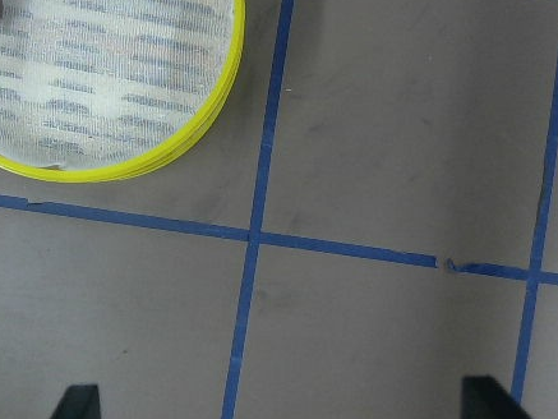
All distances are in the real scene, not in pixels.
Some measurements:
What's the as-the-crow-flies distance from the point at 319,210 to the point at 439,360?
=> 6.4 inches.
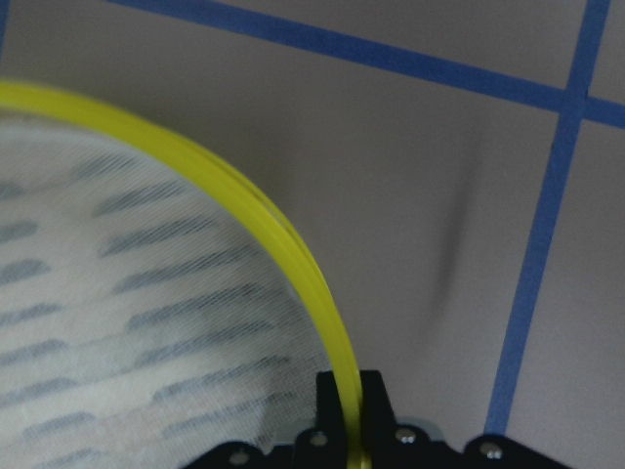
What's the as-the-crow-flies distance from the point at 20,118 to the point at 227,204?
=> 3.4 inches.
